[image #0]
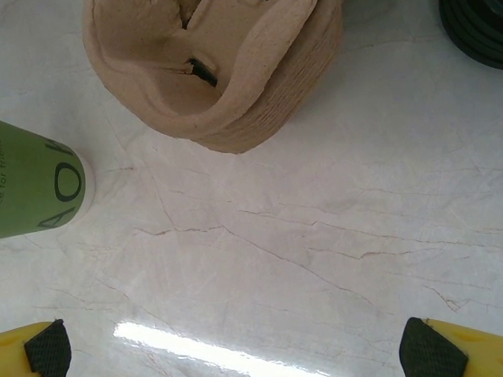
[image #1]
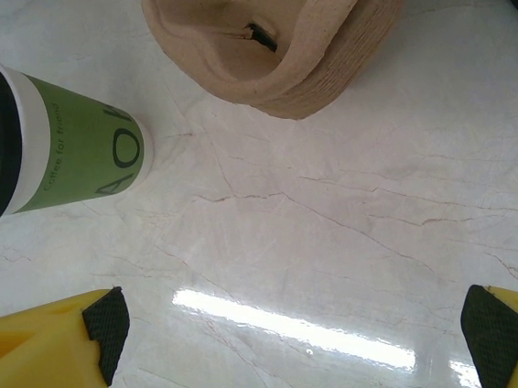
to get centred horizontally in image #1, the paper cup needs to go right.
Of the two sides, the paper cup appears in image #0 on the left.
